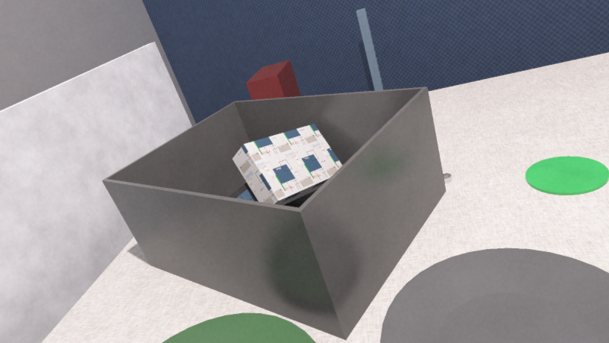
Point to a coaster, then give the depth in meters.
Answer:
(567, 175), 0.594 meters

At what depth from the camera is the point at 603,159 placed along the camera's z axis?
609 millimetres

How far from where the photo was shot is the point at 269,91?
236.8 cm

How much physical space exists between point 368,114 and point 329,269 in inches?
11.91

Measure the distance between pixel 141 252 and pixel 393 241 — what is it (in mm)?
475

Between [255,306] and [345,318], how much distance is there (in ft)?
0.470

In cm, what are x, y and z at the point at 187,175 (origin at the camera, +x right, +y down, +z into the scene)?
(-21.0, 0.7, 75.7)

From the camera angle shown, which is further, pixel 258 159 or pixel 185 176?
pixel 185 176

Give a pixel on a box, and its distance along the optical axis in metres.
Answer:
(287, 165), 0.630 metres

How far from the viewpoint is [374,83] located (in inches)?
113.06

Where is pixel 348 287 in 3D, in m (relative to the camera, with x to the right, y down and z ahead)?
(0.047, 0.125, 0.460)

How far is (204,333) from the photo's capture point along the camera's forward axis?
0.507m

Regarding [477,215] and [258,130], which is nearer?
[477,215]

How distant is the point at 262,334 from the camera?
0.483 m

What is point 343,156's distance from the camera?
0.735 m

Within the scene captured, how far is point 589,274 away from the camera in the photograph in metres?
0.422

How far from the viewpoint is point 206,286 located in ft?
2.032

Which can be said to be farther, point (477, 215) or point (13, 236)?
point (13, 236)

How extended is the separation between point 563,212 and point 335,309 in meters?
0.320
